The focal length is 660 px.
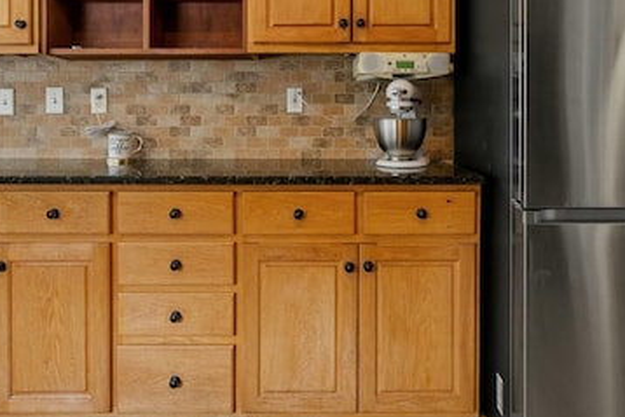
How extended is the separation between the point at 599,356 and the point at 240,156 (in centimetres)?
165

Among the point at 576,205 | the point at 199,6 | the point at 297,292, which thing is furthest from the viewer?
the point at 199,6

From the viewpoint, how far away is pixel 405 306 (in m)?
2.34

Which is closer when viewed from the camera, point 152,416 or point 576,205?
point 576,205

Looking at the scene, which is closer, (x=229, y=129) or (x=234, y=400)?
(x=234, y=400)

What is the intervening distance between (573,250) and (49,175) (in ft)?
5.75

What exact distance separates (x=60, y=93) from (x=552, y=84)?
2.11 meters

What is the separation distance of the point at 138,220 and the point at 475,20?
1.46m

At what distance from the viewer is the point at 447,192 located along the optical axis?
7.49 feet

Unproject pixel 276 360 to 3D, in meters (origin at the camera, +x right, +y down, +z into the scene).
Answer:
(-0.13, 0.52, 2.35)

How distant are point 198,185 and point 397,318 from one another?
2.73 feet

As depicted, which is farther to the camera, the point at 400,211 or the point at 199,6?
the point at 199,6

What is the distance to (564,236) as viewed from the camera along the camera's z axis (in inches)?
78.2

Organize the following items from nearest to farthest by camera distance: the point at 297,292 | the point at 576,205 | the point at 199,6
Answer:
the point at 576,205 < the point at 297,292 < the point at 199,6

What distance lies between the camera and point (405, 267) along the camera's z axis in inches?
91.4

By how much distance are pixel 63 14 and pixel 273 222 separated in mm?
1355

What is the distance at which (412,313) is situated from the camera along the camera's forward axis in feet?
7.67

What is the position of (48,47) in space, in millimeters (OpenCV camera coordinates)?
(-1073, -652, 2603)

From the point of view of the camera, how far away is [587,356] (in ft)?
6.66

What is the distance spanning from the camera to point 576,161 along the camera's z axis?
1953mm

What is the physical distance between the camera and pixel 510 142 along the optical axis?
209 centimetres

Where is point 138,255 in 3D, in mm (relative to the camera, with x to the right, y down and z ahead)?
(-606, 160, 2309)

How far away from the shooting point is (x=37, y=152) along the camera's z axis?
296cm
